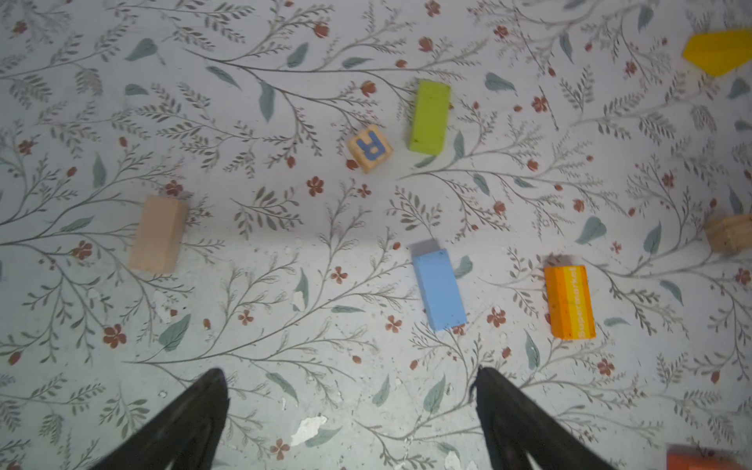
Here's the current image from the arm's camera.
Suppose the blue block near (434, 273) leans over sideways onto the tan block near (155, 248). Which side of the blue block near (434, 273) should be propped, right or left, camera's view? Answer in JSON. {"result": "left"}
When shrinking the frame from the right edge only, which survives the crop longest, the blue block near (434, 273) or the tan block near (155, 248)? Answer in JSON. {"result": "the tan block"}
From the camera's view, if the gripper moved a little leftward, would the space between it and the lime-green wood block near (432, 103) get smaller or larger? Answer in JSON. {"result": "larger"}
Calling sorted(objects, key=lambda o: o.y) on pixel coordinates with y pointing down, which is last, the tan block near (155, 248) or the lime-green wood block near (432, 103)? Answer in JSON. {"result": "the tan block"}
